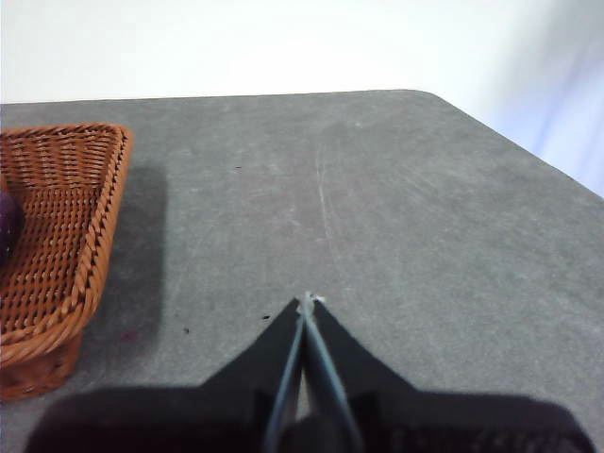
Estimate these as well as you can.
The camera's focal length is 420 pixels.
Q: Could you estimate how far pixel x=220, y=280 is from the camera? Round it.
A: 33cm
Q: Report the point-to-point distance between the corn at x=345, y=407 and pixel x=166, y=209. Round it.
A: I can't see the corn here.
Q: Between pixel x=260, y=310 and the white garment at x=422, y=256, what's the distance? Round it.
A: I can't spot any white garment.
